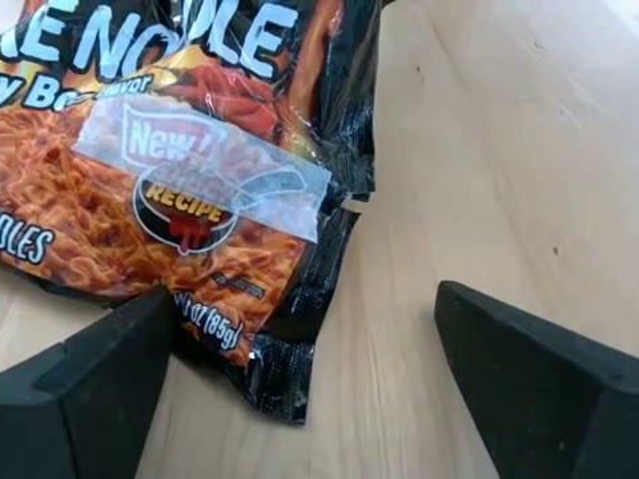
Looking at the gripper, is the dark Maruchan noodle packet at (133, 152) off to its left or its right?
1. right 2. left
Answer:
2
